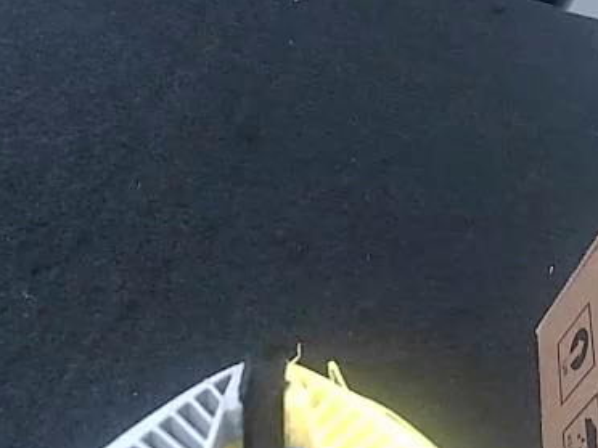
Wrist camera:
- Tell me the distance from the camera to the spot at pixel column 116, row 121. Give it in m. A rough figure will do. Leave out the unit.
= 0.30
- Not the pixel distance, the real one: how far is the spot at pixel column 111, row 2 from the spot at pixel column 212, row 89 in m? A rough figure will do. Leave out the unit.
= 0.07
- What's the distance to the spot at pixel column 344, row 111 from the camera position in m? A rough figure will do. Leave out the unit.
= 0.33
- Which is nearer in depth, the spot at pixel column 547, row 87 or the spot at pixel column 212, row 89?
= spot at pixel column 212, row 89
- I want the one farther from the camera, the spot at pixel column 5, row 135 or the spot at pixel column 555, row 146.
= spot at pixel column 555, row 146
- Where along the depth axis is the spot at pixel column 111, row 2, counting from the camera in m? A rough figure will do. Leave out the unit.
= 0.35
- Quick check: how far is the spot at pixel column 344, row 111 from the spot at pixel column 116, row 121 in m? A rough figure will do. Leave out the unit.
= 0.10
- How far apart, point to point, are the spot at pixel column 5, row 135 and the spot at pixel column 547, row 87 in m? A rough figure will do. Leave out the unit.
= 0.26
